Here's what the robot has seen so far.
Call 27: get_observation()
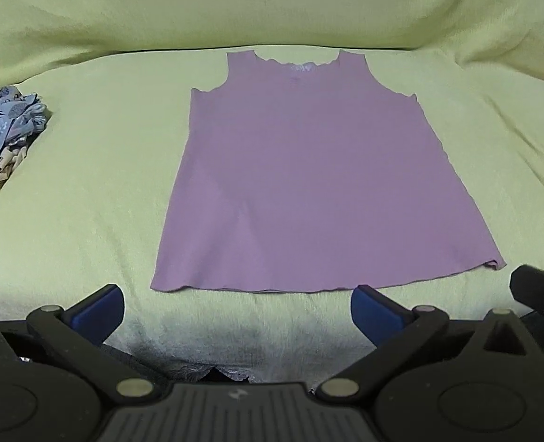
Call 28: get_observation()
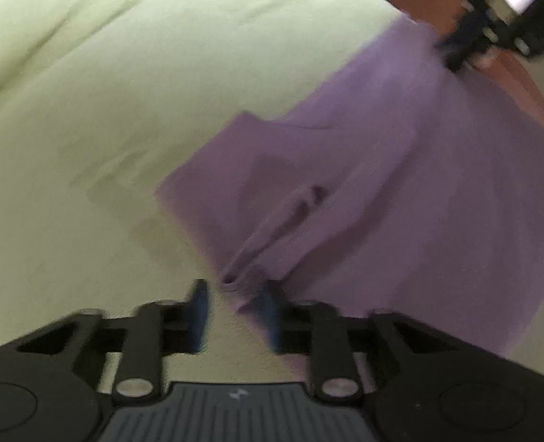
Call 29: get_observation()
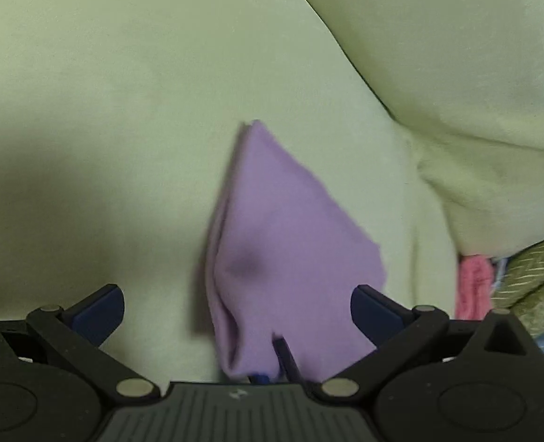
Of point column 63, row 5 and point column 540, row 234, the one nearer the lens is point column 63, row 5.
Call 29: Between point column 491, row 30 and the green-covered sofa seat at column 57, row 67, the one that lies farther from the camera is point column 491, row 30.
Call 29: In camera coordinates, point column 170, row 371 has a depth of 7.0 in.
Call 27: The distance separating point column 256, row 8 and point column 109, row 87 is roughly 13.0 in.
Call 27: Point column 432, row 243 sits 13.9 in from the camera.
